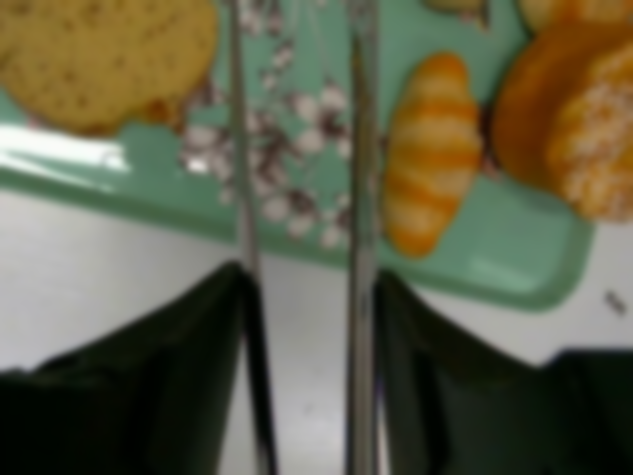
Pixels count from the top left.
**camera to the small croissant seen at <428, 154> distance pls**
about 11.7 inches

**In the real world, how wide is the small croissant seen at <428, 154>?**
about 2.3 inches

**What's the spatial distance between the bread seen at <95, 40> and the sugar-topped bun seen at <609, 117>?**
about 10.5 inches

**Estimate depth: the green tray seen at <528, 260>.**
about 14.6 inches

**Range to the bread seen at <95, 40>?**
about 9.4 inches

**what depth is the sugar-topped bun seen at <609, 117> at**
about 10.3 inches

